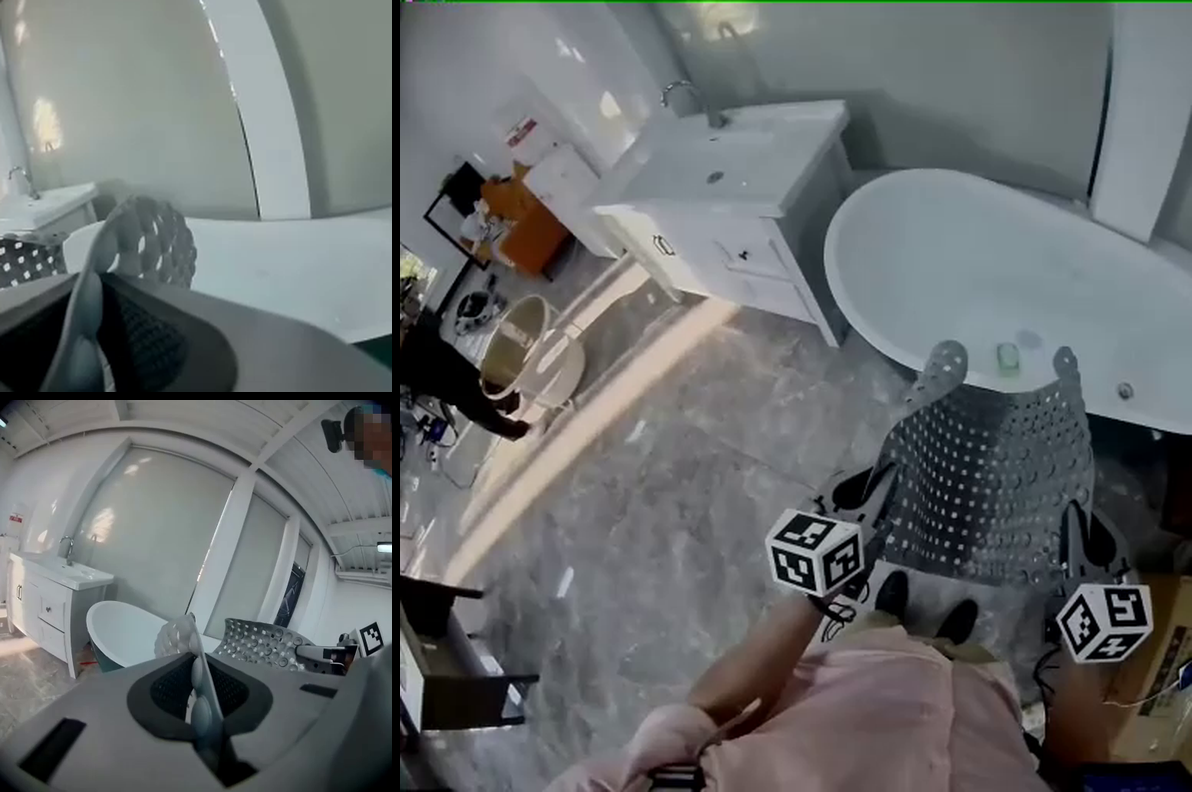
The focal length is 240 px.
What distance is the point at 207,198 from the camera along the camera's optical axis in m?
1.30

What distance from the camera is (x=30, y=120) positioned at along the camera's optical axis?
138.6 cm

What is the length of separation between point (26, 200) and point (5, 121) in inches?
25.87

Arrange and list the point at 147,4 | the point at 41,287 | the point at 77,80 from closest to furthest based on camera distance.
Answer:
the point at 41,287 → the point at 147,4 → the point at 77,80

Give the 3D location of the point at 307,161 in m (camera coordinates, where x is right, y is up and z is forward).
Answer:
(0.510, 0.141, 1.130)

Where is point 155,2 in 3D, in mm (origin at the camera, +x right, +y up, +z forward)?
(-127, 978, 995)

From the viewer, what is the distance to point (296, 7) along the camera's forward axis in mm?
910

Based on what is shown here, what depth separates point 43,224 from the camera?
874 millimetres

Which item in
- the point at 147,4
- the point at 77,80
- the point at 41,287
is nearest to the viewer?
the point at 41,287

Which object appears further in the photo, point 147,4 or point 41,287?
point 147,4

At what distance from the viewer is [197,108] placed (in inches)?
45.62

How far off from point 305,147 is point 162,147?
2.249 feet

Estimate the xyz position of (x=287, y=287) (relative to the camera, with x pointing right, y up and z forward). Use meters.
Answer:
(0.380, -0.364, 1.016)

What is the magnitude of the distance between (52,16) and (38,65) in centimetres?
36.1

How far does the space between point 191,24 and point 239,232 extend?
974 mm

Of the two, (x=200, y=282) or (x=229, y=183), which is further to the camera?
(x=229, y=183)

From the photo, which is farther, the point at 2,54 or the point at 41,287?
the point at 2,54

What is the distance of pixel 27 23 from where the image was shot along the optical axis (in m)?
1.12

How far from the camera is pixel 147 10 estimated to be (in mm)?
1017

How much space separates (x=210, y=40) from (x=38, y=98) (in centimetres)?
120.2

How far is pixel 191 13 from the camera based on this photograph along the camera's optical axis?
1.00 metres

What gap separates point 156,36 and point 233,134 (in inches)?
24.59

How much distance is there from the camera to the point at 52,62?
47.39 inches
